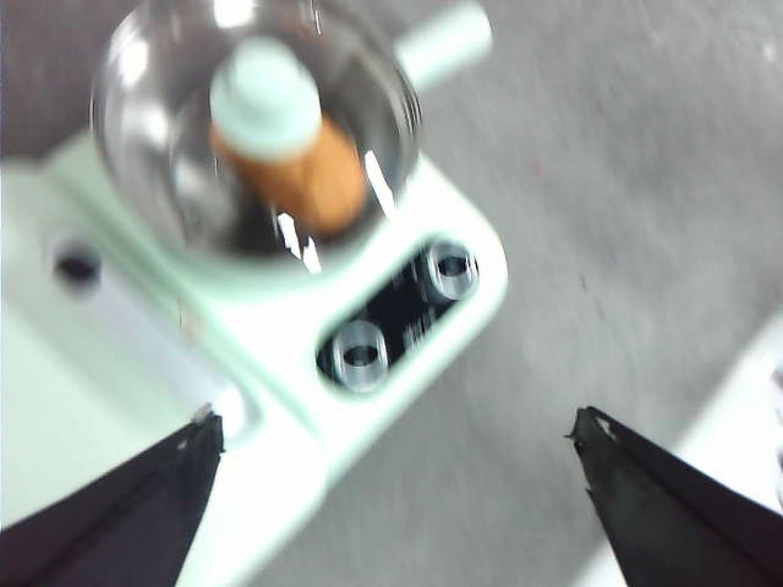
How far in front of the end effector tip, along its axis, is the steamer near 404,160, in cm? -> The steamer near 404,160 is 19.1 cm ahead.
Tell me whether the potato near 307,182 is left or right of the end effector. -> Left, that's it.
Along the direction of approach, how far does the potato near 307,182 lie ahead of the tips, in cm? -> About 17.9 cm, forward only.
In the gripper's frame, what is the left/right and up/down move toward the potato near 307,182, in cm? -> The alignment correction needed for the potato near 307,182 in the tool frame is 4.8 cm to the left and 2.5 cm up.
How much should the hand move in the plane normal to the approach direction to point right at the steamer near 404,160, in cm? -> Go 0.1 cm to the right and 3.5 cm up.
